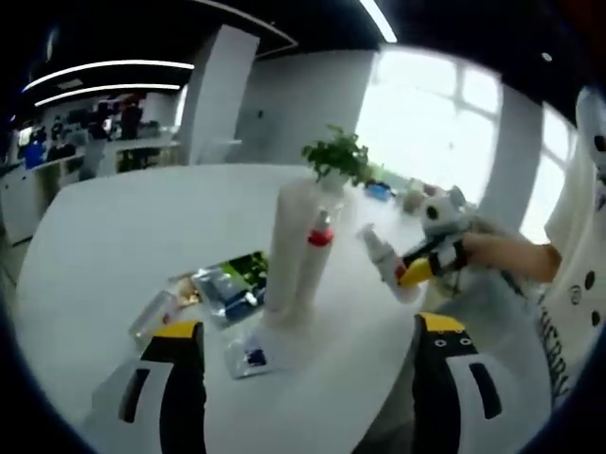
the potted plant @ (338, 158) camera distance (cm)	96.4
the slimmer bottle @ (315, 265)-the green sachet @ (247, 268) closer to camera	slimmer bottle
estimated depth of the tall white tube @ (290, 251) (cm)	20.4
